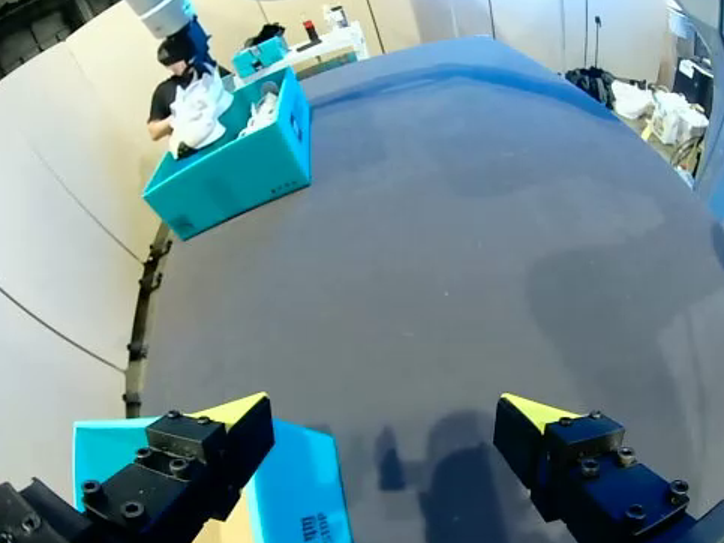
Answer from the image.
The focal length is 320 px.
Give the 3D distance separating the point at x=619, y=227 and the point at x=345, y=62. (in cm) Roughly is fine. Number only.
Answer:
195
Does the point at x=186, y=174 sit beyond the 100 centimetres mark from the camera? Yes or no?
Answer:
no
how far the point at x=388, y=444 from the point at x=137, y=245
(in cm) Roughly is fine. Number only.
Answer:
229
